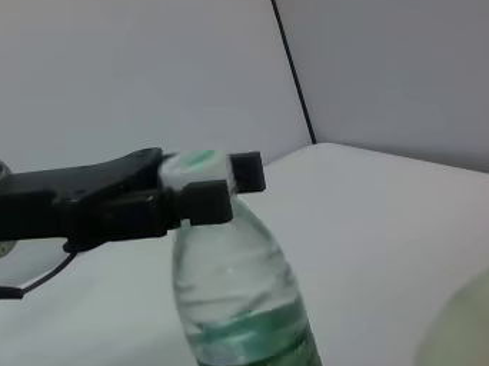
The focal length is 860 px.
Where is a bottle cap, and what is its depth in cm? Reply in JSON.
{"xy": [189, 166], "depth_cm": 38.9}
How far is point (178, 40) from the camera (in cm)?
86.6
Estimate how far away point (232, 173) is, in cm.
40.7
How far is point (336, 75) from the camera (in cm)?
85.8
